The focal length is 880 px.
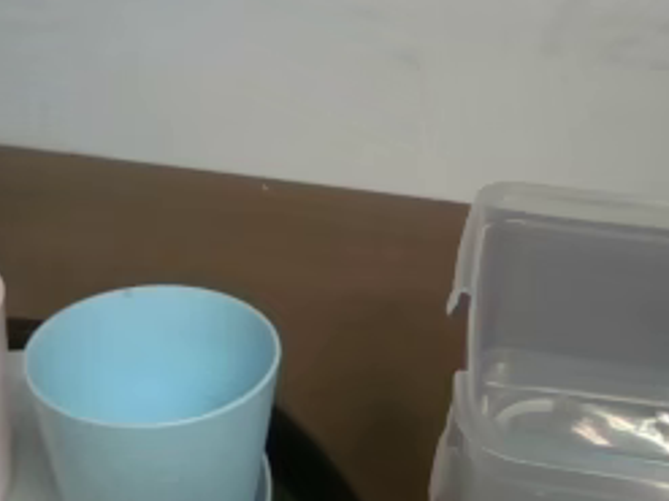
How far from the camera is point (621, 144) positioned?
58.9cm

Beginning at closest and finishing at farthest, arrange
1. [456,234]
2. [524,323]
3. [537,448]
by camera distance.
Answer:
[537,448]
[524,323]
[456,234]

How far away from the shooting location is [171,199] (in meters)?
0.609

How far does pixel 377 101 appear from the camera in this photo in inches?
24.06

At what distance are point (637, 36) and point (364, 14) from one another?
178 mm

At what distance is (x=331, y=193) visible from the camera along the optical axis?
63.0 centimetres

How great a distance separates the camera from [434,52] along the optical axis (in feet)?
1.929

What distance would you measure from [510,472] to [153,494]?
107 millimetres

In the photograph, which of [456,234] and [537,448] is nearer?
[537,448]

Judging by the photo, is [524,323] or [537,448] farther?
[524,323]

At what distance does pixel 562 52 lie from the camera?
570 millimetres

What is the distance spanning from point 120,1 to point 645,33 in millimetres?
351

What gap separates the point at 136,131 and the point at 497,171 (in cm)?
26.3

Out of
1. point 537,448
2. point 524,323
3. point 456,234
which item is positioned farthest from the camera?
point 456,234

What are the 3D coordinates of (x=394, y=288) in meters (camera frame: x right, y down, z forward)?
(0.036, 0.023, 0.512)

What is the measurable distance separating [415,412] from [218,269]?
0.562 feet

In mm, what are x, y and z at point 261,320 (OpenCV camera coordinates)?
(-23, 23, 290)

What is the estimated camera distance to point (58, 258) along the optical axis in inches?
20.73

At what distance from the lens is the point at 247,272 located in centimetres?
52.2

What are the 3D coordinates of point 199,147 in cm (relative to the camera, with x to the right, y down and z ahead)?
(-9.6, -7.4, 65.4)

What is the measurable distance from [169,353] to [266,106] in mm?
351

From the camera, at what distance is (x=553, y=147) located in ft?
1.965
